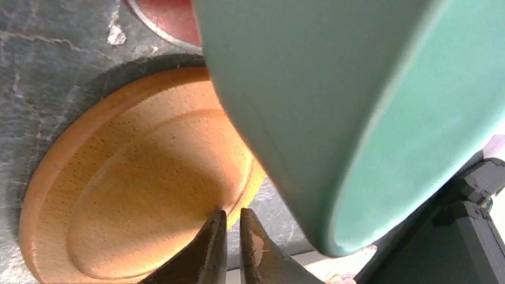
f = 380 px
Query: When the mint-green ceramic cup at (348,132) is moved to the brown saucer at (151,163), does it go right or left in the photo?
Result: left
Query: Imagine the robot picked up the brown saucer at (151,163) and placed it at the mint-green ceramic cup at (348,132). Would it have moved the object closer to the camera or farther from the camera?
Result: closer
